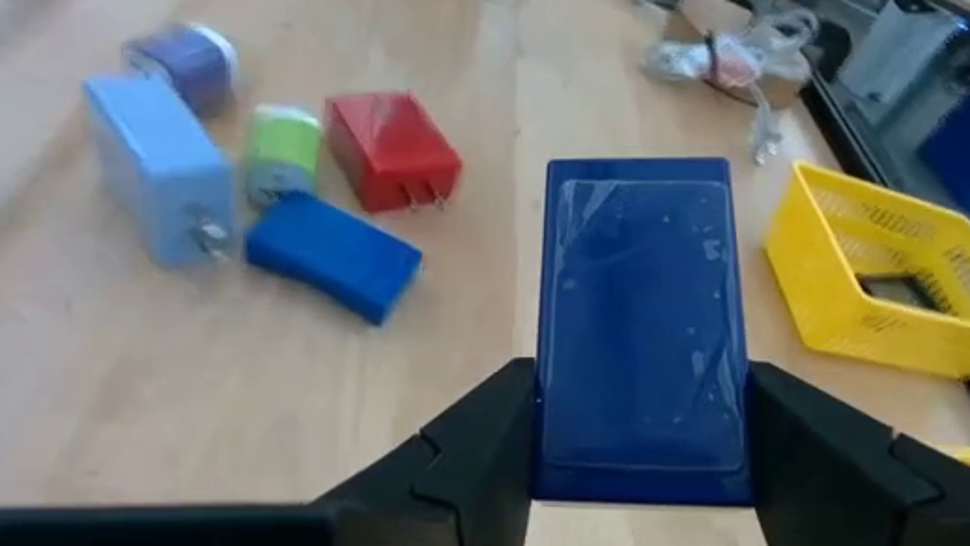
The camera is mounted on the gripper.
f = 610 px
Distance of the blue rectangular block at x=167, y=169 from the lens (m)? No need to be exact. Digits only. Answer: 0.20
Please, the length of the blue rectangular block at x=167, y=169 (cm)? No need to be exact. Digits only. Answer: 7
